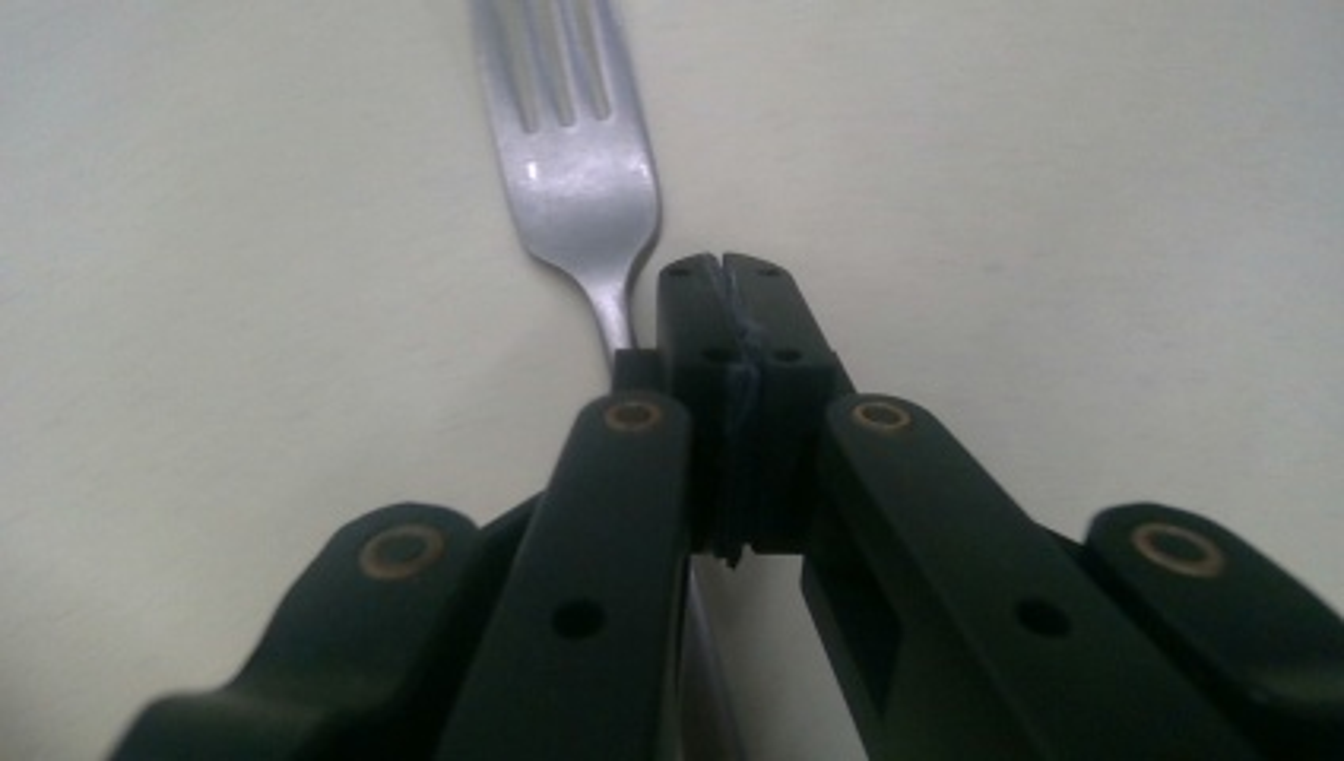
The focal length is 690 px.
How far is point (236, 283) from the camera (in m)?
0.106
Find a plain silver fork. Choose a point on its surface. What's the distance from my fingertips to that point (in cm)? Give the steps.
Where the fingertips would meet: pixel (702, 351), depth ≈ 10.8 cm
Plain silver fork: pixel (565, 134), depth ≈ 11.2 cm
Ahead = object depth − fingertip depth = 11.2 − 10.8 = 0.4 cm
Right of the fingertips ≈ -2.2 cm
Down from the fingertips ≈ -3.5 cm
Straight-line distance = √(ahead² + right² + down²) = √(0.4² + (-2.2)² + (-3.5)²) = 4.2 cm
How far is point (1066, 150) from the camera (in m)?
0.120
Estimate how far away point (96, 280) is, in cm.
10.4
